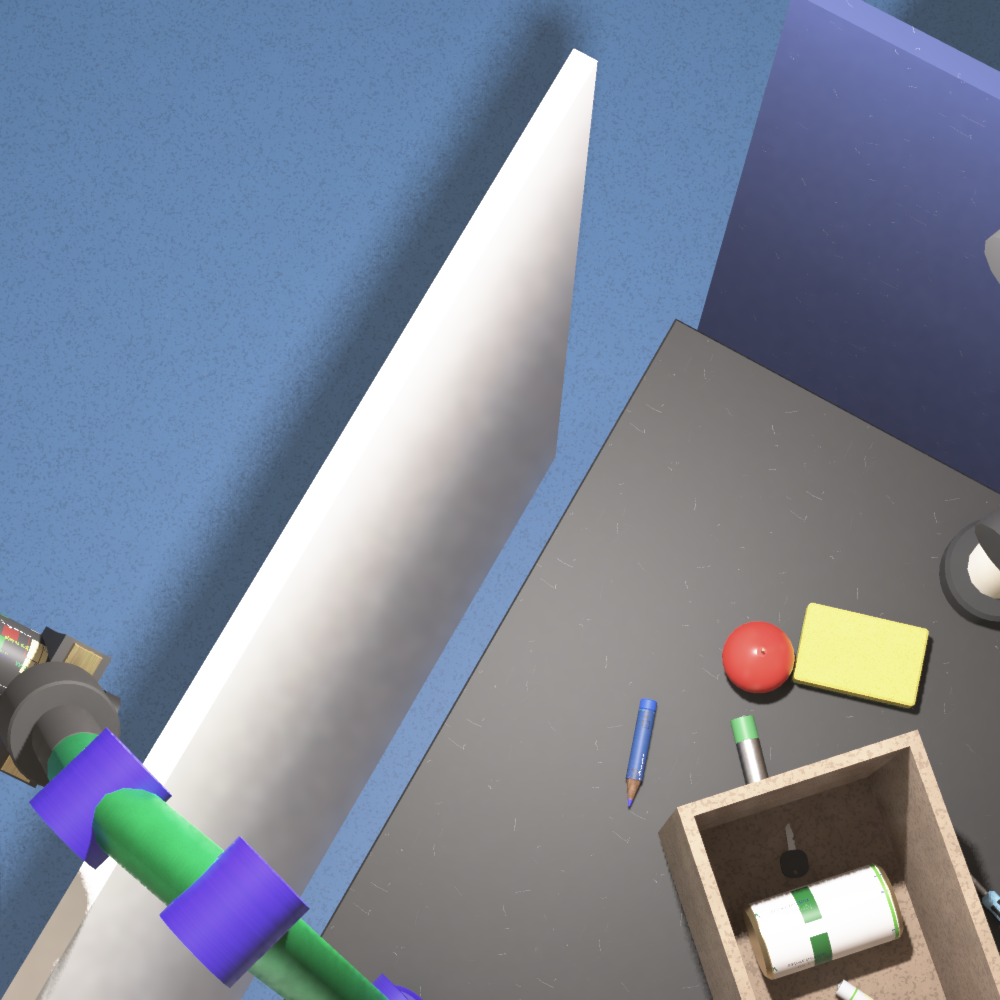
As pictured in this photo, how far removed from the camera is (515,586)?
2.894 m

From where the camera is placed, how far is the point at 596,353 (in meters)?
2.961

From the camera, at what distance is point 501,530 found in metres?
2.790

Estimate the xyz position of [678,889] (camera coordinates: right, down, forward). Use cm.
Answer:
(15.4, 33.5, 203.4)

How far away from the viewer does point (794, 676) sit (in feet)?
6.783

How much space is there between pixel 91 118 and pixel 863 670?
1.429 m

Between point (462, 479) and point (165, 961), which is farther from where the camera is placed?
point (462, 479)

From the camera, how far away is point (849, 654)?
2070 millimetres

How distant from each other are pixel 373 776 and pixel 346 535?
108.0cm

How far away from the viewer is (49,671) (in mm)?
1675

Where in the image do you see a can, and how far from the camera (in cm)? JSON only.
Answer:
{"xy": [823, 921], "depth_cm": 197.5}

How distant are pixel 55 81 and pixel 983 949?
177.9 cm

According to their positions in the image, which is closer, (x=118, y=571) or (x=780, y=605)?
(x=780, y=605)

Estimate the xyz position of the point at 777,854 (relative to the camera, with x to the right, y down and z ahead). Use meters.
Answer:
(0.241, 0.308, 2.053)

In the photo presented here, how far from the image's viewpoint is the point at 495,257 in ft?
5.858

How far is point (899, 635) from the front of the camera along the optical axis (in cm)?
207.4

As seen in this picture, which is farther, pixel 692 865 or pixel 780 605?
pixel 780 605

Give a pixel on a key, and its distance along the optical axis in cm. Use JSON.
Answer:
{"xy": [793, 858], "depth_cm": 204.9}

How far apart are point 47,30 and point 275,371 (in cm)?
55.0
